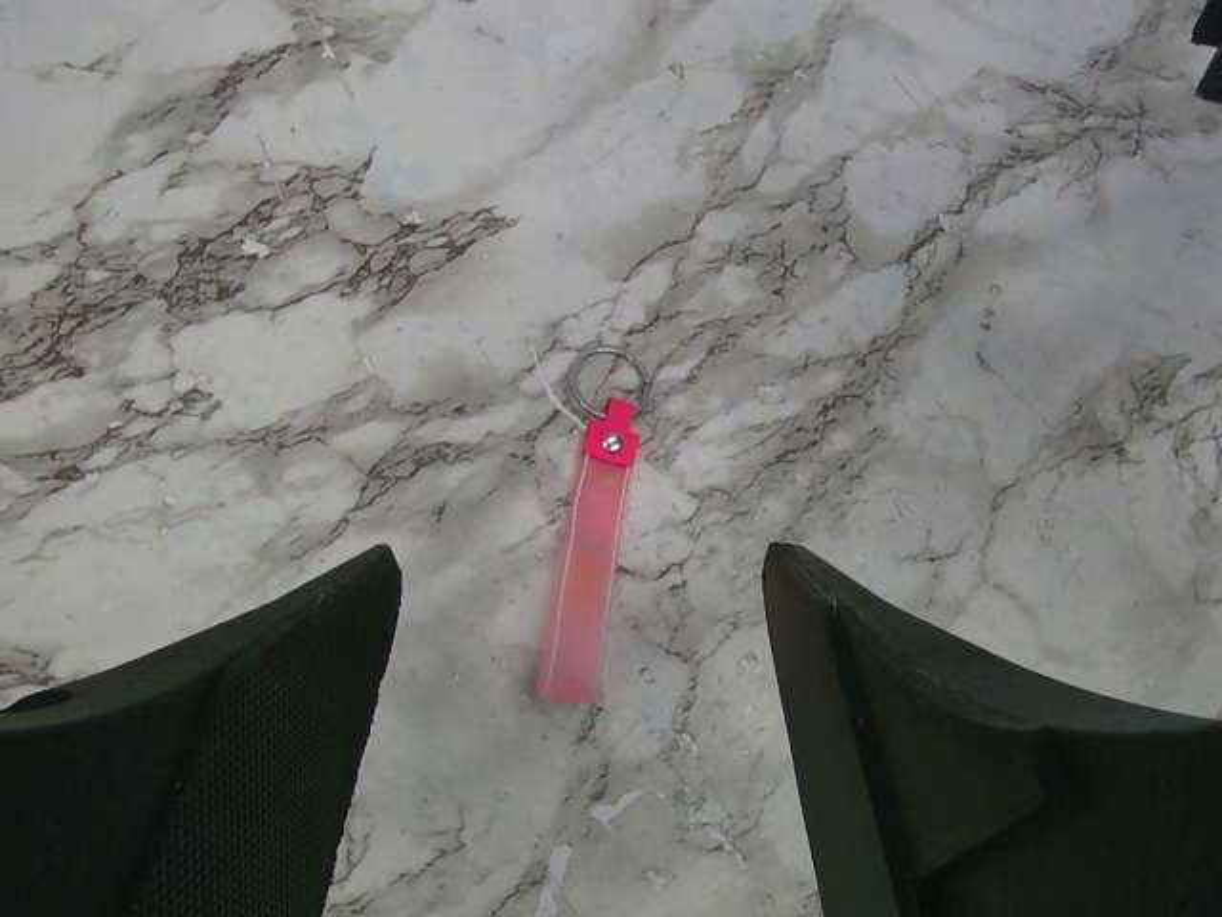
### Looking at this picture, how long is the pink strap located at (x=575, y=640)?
103 mm

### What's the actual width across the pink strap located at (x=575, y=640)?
16 mm

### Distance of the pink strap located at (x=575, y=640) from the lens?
232 mm

